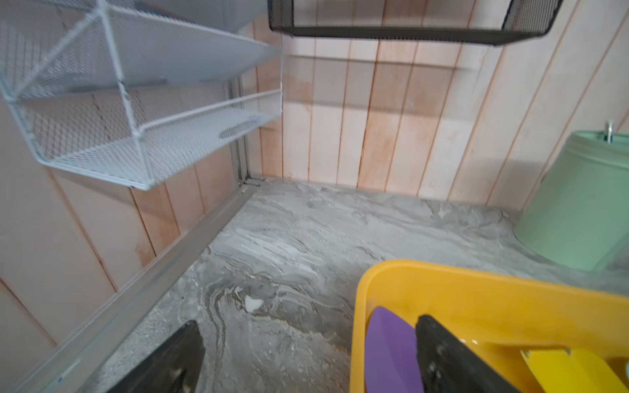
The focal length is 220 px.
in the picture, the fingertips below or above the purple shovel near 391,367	Above
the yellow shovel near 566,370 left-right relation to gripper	Right
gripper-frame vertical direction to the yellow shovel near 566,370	Down
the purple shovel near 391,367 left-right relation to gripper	Right
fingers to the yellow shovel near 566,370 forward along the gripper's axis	3.7 cm
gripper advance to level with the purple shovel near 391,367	3.2 cm
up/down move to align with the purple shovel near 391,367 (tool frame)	9.0 cm down
